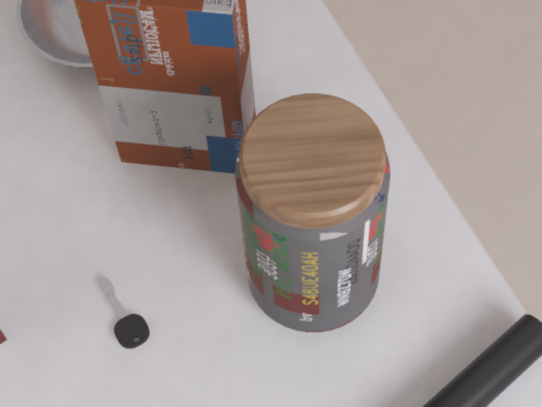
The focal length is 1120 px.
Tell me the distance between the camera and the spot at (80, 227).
around 73.2cm
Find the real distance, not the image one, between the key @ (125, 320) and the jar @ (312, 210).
around 18.6cm
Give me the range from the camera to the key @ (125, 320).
around 69.5cm
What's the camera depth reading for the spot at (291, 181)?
around 57.1cm
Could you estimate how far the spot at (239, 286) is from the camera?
around 70.8cm
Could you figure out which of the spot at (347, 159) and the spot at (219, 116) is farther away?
the spot at (219, 116)
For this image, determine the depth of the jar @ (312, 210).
around 56.3cm
